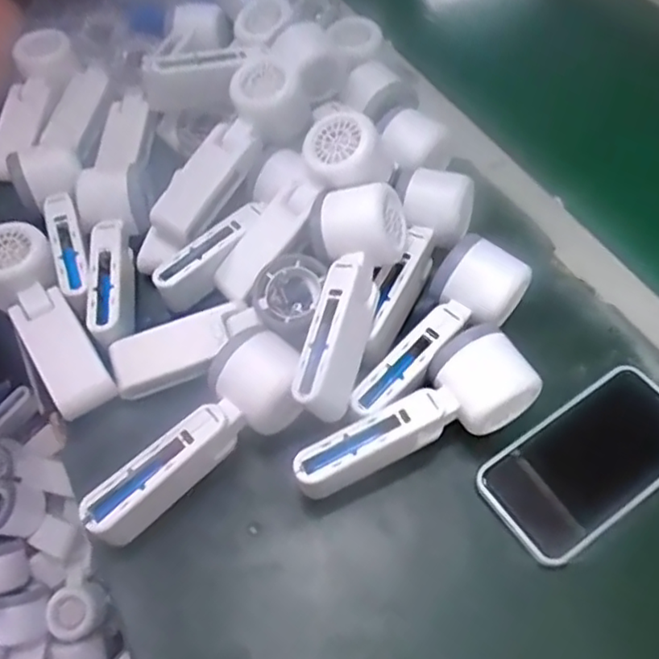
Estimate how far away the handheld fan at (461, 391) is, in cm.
41.5
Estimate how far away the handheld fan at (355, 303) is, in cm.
43.1
